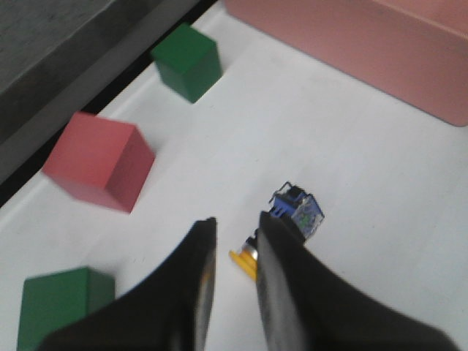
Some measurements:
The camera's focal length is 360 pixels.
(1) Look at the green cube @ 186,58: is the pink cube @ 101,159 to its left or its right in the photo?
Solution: left
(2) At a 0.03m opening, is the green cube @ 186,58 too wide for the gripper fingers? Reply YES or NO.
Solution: YES
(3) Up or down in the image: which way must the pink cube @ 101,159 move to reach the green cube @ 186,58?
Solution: up
